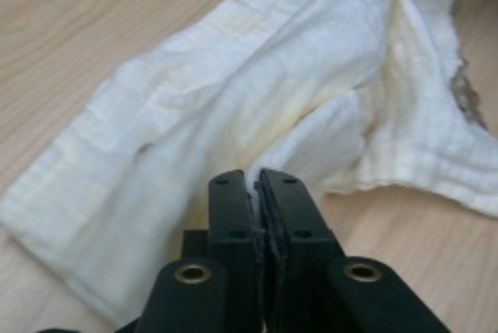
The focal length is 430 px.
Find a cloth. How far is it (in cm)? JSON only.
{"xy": [296, 87], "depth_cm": 16.0}
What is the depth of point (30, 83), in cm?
19.3
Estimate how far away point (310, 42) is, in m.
0.161
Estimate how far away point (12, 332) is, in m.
0.146
